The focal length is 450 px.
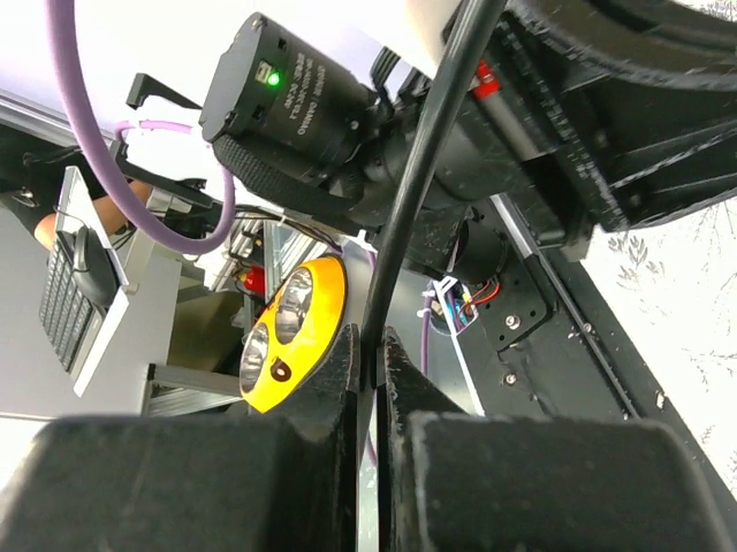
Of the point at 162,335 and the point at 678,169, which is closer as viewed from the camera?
the point at 678,169

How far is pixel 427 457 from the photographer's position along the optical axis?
32 mm

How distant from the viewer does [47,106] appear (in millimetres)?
639

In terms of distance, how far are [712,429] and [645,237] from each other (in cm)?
15.0

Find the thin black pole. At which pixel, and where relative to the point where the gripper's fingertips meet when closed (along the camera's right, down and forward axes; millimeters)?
[419,174], offset (12, -42, -52)

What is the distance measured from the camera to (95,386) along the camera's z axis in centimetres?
193.6

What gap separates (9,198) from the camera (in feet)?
2.420

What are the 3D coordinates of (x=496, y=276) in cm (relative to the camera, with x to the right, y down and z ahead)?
(12.8, -0.5, 46.7)

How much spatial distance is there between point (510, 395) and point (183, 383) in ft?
6.735

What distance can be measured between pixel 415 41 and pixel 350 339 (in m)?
0.091

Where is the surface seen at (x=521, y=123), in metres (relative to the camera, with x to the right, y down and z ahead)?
(0.047, -0.050, 0.143)

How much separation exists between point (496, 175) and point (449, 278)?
384 millimetres

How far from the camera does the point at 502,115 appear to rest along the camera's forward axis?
14.3 centimetres

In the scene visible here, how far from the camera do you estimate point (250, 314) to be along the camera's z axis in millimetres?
2887

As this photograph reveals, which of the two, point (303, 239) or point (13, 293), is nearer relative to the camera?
point (303, 239)

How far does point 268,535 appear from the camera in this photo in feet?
0.096

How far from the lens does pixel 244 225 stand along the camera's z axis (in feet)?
4.280

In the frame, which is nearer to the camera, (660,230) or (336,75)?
(336,75)
